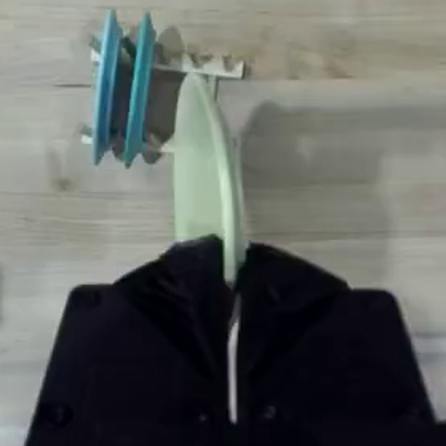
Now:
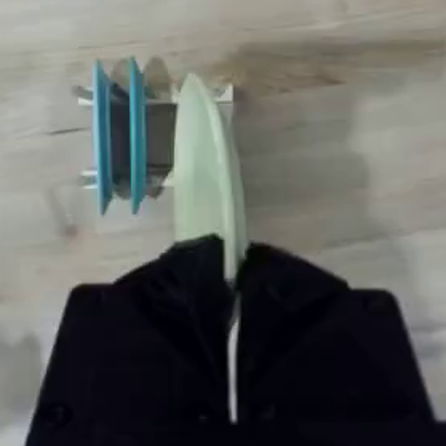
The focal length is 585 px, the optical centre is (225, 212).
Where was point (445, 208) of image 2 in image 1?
[438, 216]
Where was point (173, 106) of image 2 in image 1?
[181, 75]
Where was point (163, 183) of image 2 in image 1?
[161, 148]
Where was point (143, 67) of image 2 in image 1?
[158, 34]
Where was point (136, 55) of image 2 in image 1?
[151, 19]
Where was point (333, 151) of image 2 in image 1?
[334, 143]
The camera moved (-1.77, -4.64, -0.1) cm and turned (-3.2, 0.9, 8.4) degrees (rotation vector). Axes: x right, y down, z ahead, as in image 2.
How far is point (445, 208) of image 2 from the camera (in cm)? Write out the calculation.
In image 1: (438, 216)
Lens distortion: small
Corrected for the turn = (438, 216) rotated by (3.2, -0.9, -8.4) degrees = (424, 153)
Disparity in y = 153 - 208 = -55 px
Pixels from centre = 153 - 212 = -59 px
Depth = (focal length × move down - pixels from centre × move ahead) / disparity = (585 × (-4.64) - (-59) × (-0.1)) / (-55) = (-2714.4 - 5.9) / (-55) = -2720.3 / (-55) = 49.5 cm
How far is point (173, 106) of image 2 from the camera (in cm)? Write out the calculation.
In image 1: (181, 75)
Lens distortion: small
Corrected for the turn = (181, 75) rotated by (3.2, -0.9, -8.4) degrees = (149, 49)
Disparity in y = 49 - 106 = -57 px
Pixels from centre = 49 - 212 = -163 px
Depth = (focal length × move down - pixels from centre × move ahead) / disparity = (585 × (-4.64) - (-163) × (-0.1)) / (-57) = (-2714.4 - 16.3) / (-57) = -2730.7 / (-57) = 47.9 cm
